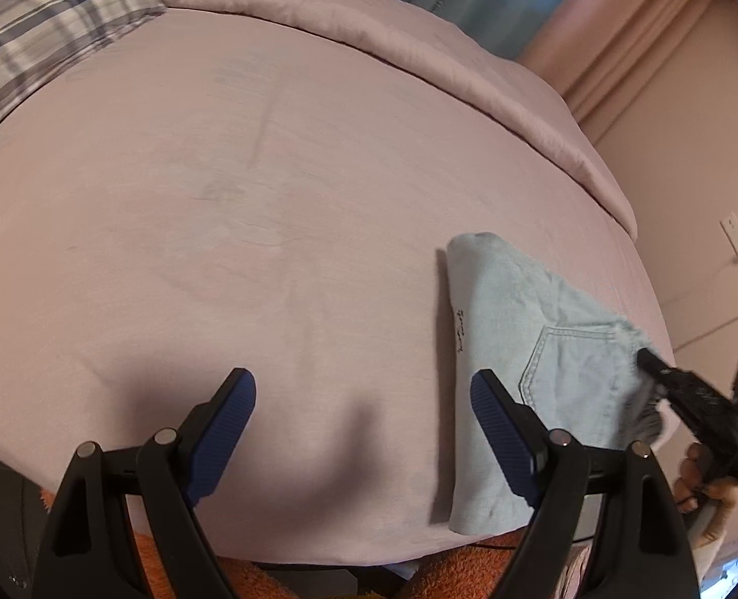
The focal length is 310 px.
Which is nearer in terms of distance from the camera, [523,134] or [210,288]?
[210,288]

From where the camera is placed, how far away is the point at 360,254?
0.235 metres

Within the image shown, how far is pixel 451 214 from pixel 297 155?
16.7 cm

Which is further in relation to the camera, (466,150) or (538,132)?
(538,132)

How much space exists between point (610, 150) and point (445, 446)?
1869 mm

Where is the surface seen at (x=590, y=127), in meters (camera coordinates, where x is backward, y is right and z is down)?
(-1.210, 1.231, -0.938)

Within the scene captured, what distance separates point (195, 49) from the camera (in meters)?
0.290

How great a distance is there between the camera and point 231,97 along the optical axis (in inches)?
10.50

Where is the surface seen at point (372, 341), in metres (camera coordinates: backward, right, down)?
(-0.203, 0.002, 0.027)

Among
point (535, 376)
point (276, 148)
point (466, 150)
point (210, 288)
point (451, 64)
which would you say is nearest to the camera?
point (210, 288)

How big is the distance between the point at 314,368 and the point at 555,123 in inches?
38.31

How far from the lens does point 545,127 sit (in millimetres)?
578

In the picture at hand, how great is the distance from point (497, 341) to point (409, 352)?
0.061m

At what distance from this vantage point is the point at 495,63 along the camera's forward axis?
81.2 cm

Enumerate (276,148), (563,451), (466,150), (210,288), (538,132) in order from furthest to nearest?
(538,132) > (466,150) > (276,148) > (210,288) > (563,451)

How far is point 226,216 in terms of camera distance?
0.656 ft

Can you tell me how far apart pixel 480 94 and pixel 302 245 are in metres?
0.576

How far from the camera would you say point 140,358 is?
136 millimetres

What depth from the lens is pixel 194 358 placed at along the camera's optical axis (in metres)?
0.150

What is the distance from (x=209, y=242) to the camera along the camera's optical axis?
7.31 inches

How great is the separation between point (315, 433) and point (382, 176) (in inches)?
9.57

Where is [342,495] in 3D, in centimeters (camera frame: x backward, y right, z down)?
(-14.9, -1.4, 10.9)

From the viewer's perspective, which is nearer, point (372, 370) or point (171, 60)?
point (372, 370)
